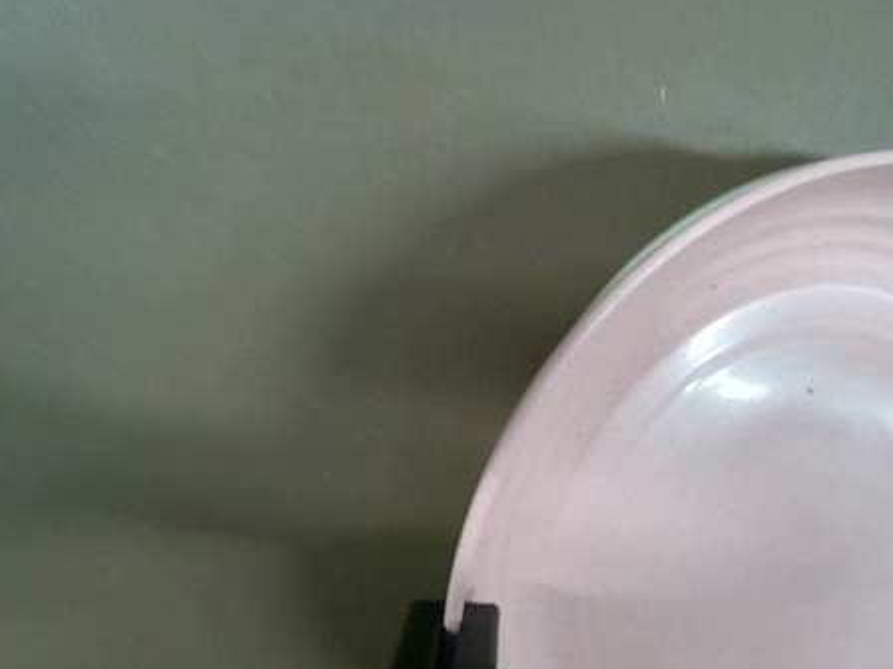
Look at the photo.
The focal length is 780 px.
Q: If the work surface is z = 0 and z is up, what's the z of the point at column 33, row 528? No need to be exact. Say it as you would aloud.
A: Zero millimetres
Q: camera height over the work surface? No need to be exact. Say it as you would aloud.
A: Two hundred eight millimetres
